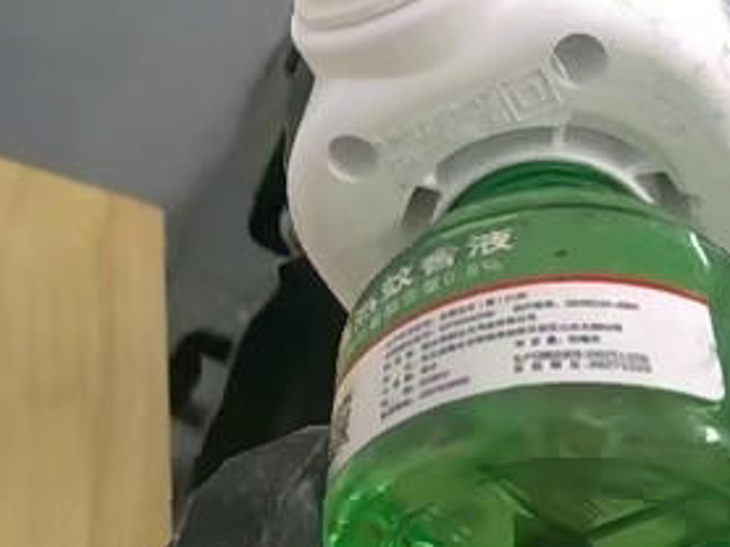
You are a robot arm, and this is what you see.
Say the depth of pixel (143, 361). 19.1 inches
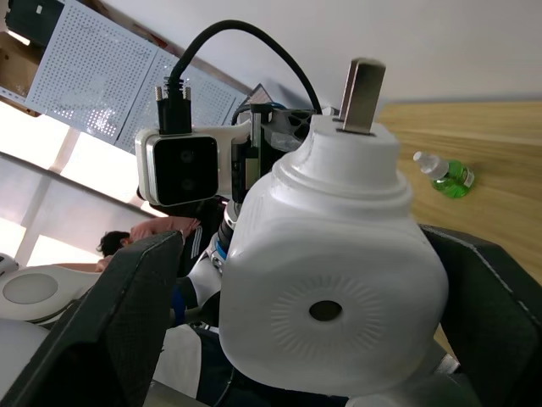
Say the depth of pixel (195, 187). 8.0 inches
